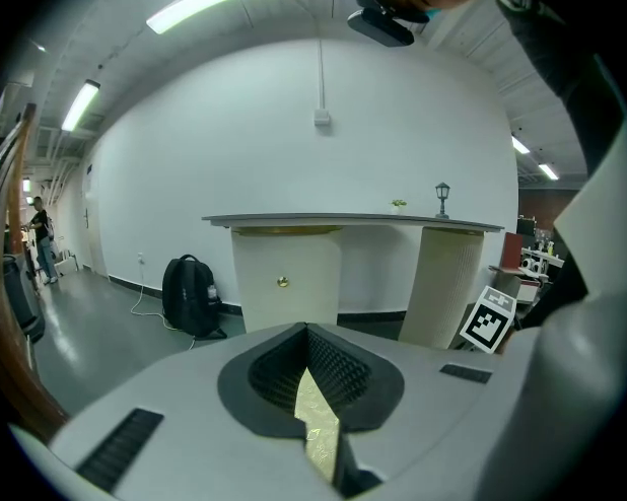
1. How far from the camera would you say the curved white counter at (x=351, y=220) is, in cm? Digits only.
33.5
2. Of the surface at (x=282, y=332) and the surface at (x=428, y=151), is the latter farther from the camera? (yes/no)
yes
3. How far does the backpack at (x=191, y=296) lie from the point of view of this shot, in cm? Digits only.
73.8
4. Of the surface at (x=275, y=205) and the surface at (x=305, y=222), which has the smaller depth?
surface at (x=305, y=222)
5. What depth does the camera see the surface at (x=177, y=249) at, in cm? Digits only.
96.8
